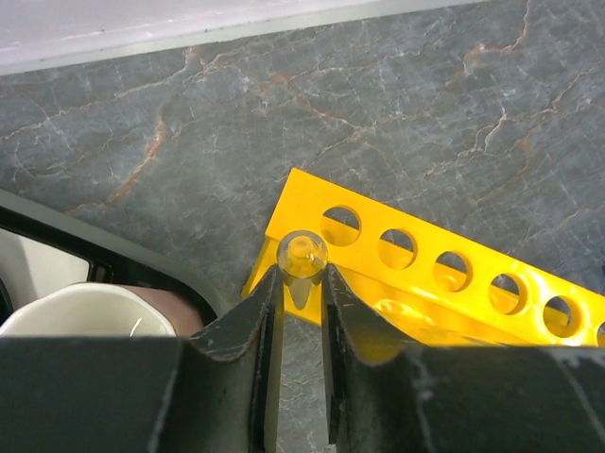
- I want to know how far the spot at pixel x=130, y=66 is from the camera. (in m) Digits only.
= 0.286
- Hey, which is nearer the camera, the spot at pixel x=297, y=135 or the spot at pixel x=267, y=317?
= spot at pixel x=267, y=317
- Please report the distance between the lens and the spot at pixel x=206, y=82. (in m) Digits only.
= 0.290
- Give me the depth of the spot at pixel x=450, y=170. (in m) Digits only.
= 0.299
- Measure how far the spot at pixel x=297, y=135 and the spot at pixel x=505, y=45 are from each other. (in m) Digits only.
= 0.204
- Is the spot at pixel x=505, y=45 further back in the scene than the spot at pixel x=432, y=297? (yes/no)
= yes
